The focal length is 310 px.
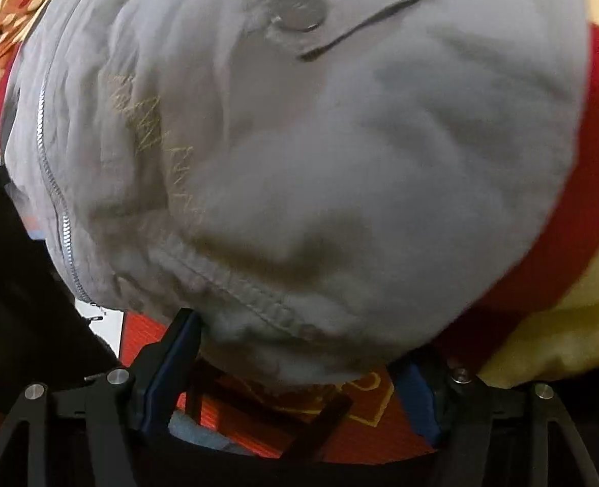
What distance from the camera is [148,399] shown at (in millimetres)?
72

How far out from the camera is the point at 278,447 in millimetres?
521

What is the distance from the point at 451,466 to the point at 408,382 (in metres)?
0.041

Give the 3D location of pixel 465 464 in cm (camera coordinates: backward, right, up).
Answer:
(-4.8, 3.7, -4.8)

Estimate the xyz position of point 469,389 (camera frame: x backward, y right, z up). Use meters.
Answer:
(-0.072, 0.048, -0.041)

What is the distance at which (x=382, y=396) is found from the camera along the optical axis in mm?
480

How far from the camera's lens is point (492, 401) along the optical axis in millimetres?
66

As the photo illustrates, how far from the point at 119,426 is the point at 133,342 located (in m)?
0.773

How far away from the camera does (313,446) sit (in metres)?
0.354

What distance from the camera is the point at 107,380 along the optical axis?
0.230 ft

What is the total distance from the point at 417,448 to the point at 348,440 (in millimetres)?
131

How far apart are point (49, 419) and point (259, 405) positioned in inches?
22.18

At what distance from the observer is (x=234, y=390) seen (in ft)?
1.870

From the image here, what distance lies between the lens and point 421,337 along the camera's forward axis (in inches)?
3.39

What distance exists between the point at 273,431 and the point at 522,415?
576 mm

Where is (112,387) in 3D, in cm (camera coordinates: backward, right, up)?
(-6.8, -5.0, -4.0)

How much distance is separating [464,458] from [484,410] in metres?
0.017

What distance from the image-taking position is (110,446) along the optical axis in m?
0.049
